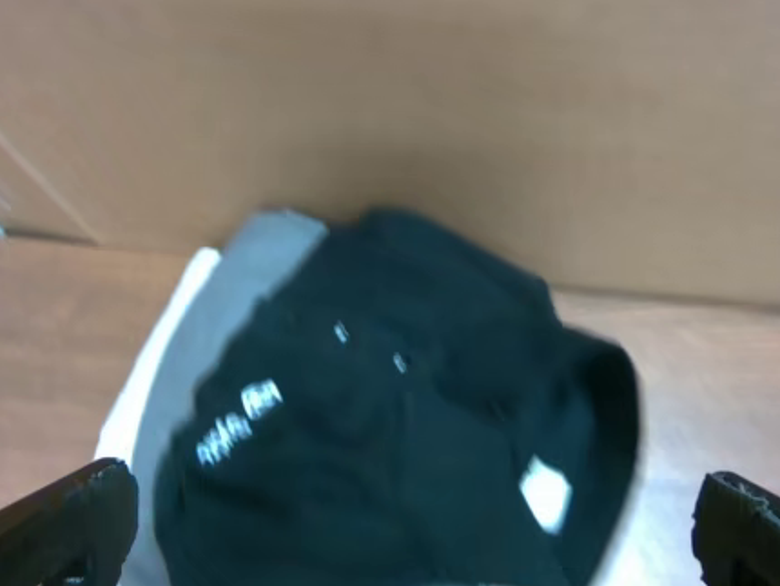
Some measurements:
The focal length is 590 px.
Relative to the end effector, the small white logo @ (262, 400) falls on the left.
The depth at the small white logo @ (262, 400) is 0.333 m.
